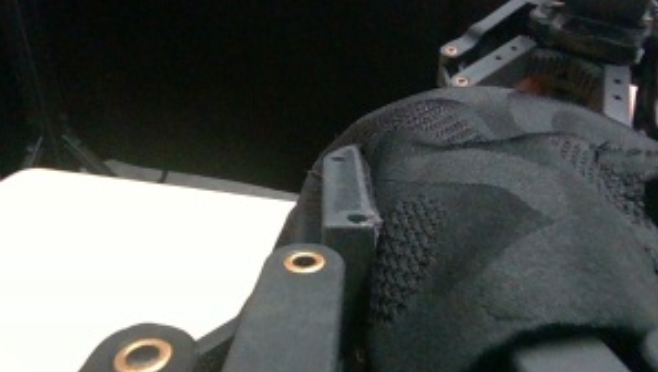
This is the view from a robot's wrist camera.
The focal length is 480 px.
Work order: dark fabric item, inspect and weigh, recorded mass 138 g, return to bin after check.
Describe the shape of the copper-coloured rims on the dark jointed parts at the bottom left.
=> The copper-coloured rims are ring-shaped.
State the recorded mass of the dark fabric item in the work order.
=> 138 g
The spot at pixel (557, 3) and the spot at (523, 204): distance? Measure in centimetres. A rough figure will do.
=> approximately 21 cm
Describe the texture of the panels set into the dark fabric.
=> The panels have an open, mesh-like knit texture.
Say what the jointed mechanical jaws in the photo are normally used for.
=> gripping and holding objects
